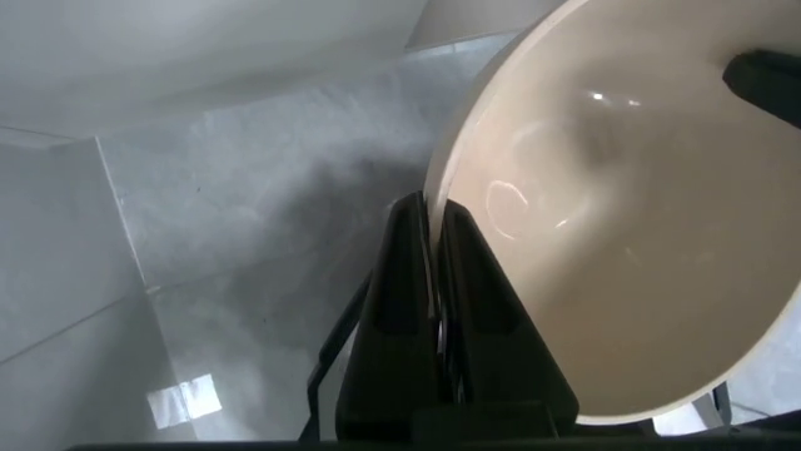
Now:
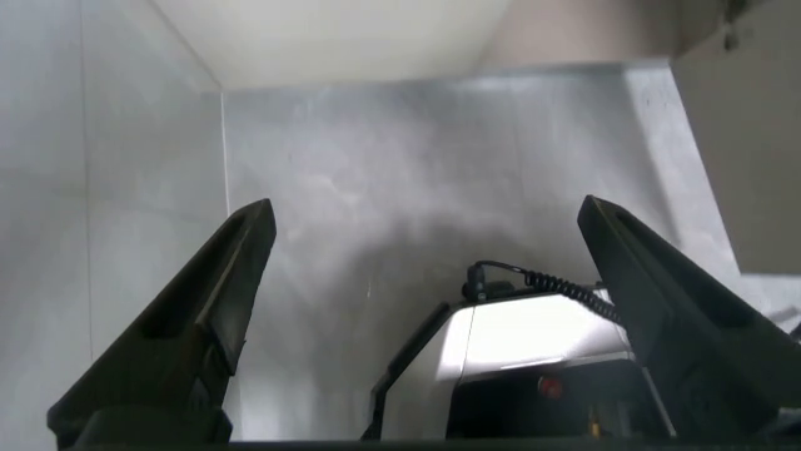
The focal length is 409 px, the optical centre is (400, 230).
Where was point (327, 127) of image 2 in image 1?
[235, 143]
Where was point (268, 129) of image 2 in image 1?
[161, 160]
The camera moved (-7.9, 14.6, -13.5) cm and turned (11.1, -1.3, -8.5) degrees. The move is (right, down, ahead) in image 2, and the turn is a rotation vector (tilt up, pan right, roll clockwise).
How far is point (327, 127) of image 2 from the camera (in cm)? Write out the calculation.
Same point in image 1: (235, 143)
Lens distortion: small
Without the rotation = (235, 143) rotated by (-11.1, 1.3, 8.5) degrees = (258, 202)
Disparity in y = 202 - 127 = 75 px
Pixels from centre = 202 - 230 = -28 px
Depth = (focal length × move down - pixels from centre × move ahead) / disparity = (409 × 14.6 - (-28) × (-13.5)) / 75 = (5971.4 - 378) / 75 = 5593.4 / 75 = 74.6 cm
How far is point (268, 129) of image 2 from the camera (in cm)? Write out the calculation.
Same point in image 1: (161, 160)
Lens distortion: small
Without the rotation = (161, 160) rotated by (-11.1, 1.3, 8.5) degrees = (185, 207)
Disparity in x = 185 - 268 = -83 px
Pixels from centre = 185 - 400 = -215 px
Depth = (focal length × move right - pixels from centre × move ahead) / disparity = (409 × (-7.9) - (-215) × (-13.5)) / (-83) = (-3231.1 - 2902.5) / (-83) = -6133.6 / (-83) = 73.9 cm
